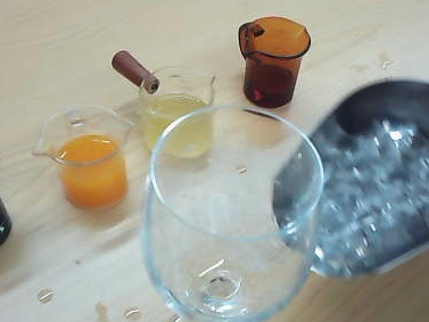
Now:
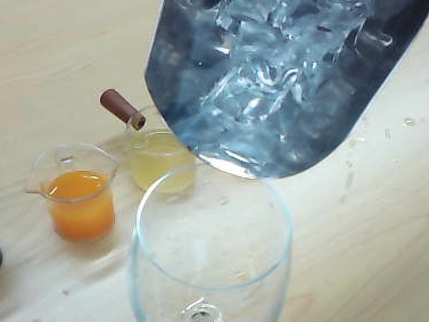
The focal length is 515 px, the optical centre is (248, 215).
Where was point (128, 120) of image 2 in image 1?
[140, 83]
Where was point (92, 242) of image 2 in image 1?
[104, 211]
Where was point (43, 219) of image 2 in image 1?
[54, 185]
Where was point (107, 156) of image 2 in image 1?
[119, 119]
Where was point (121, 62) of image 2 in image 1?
[133, 25]
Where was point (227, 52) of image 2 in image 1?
moved
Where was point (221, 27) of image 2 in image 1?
moved
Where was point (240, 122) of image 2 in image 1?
moved
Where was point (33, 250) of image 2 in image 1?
[43, 218]
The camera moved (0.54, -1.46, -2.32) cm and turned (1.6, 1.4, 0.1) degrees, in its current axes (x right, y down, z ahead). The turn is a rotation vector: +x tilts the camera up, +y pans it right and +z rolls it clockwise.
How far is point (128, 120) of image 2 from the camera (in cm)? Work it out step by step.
Match in image 1: (140, 83)
Lens distortion: small
With the camera's turn undone = (140, 83) rotated by (-1.6, -1.4, -0.1) degrees = (127, 98)
Shift in y = 98 - 120 = -22 px
Pixels from centre = 98 - 215 = -117 px
Depth = (focal length × move down - pixels from centre × move ahead) / shift = (515 × (-1.46) - (-117) × (-2.32)) / (-22) = (-751.9 - 271.44) / (-22) = -1023.34 / (-22) = 46.5 cm
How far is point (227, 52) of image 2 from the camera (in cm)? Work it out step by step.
Match in image 1: it moved, so can't triangulate
Depth ≈ 23.4 cm
